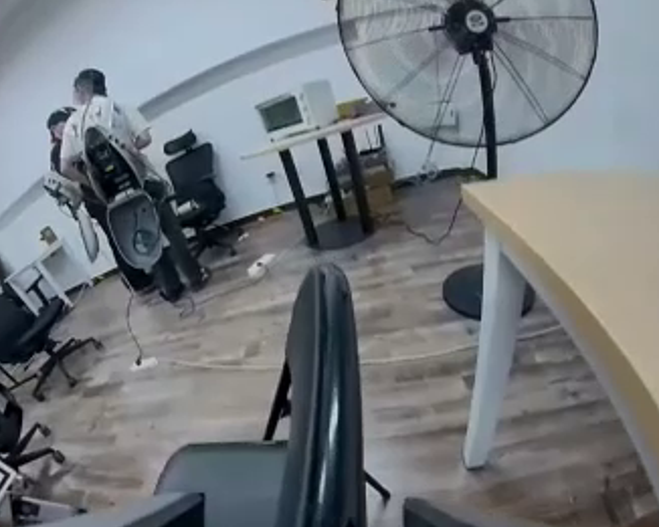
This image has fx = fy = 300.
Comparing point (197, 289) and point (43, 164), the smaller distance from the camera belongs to point (197, 289).
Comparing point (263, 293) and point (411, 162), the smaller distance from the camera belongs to point (263, 293).
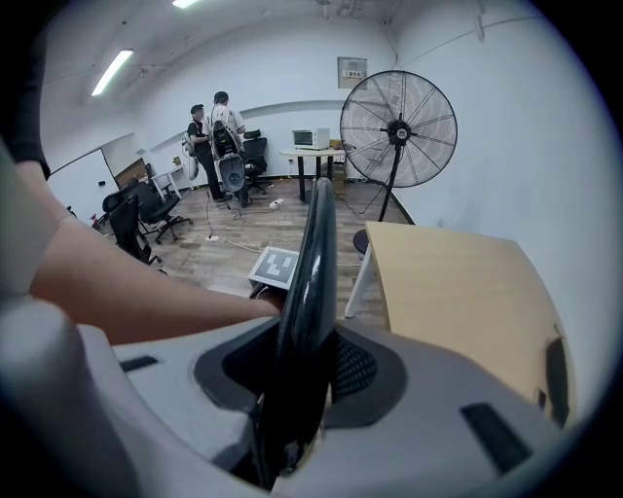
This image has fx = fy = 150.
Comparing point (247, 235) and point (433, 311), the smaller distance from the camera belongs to point (433, 311).
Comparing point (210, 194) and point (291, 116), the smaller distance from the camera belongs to point (291, 116).
